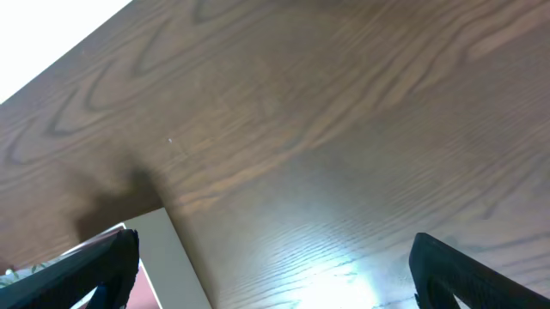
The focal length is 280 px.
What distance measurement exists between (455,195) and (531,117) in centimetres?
12.5

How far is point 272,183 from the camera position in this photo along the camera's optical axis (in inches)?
15.78

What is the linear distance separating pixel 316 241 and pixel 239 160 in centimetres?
15.9

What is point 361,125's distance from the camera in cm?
37.1

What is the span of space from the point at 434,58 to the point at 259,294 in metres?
0.402

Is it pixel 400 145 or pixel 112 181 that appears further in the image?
pixel 112 181

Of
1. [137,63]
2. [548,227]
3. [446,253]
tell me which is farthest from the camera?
[137,63]

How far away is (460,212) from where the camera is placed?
34.7cm

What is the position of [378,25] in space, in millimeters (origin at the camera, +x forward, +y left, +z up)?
(363, -139, 168)

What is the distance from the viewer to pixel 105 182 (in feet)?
1.531

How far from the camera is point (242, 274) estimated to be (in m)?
0.414

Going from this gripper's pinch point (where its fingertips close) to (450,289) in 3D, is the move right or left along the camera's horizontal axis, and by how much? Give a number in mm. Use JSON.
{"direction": "right", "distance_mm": 48}

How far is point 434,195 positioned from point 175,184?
36.7cm

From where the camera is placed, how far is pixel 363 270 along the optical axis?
375mm

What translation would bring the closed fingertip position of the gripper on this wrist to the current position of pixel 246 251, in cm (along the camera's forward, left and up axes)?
(31.8, 3.9, -11.0)

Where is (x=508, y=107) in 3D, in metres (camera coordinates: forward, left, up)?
(0.332, -0.284, 0.055)

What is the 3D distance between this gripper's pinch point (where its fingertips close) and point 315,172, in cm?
29.8

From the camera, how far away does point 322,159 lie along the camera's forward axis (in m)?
0.384

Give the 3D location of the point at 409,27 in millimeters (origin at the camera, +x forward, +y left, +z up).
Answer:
(355, -176, 161)

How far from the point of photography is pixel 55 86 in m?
0.487

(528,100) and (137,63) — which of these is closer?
(528,100)

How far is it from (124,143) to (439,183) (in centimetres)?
47.1

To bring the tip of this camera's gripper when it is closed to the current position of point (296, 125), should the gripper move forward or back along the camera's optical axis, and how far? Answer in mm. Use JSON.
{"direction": "forward", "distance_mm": 296}

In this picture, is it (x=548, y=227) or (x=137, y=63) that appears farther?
(x=137, y=63)

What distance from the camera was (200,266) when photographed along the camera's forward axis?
1.411 ft

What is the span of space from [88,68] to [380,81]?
0.470m

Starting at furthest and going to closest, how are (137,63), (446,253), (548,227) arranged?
1. (137,63)
2. (548,227)
3. (446,253)
